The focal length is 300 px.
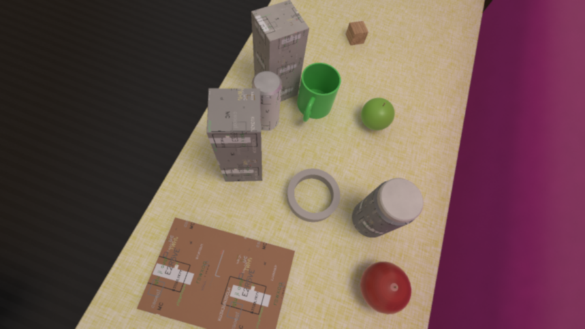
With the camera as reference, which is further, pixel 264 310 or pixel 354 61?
pixel 354 61

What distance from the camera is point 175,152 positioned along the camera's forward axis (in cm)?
152.0

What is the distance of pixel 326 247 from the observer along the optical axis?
555 mm

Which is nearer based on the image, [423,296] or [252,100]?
[252,100]

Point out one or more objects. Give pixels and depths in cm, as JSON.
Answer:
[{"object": "box", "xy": [280, 44], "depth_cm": 50.2}, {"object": "can", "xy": [268, 98], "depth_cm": 52.3}, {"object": "book", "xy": [217, 279], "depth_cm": 51.0}]

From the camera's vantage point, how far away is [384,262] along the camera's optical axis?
50.6cm

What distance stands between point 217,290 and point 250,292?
0.056 m

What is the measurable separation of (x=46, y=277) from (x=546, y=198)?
171.4cm

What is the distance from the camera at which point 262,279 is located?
0.516 m

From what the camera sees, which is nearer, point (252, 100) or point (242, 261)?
point (252, 100)

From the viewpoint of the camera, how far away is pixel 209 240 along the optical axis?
20.97 inches

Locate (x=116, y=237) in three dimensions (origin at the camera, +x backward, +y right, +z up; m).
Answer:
(-1.343, -0.795, -0.329)

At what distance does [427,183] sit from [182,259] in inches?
19.81

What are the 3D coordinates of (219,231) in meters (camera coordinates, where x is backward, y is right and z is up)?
(-0.540, -0.133, -0.122)

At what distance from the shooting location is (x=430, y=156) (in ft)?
2.123

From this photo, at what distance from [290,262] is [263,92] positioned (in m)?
0.304

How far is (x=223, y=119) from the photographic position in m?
0.405

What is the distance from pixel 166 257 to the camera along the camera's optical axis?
1.692ft
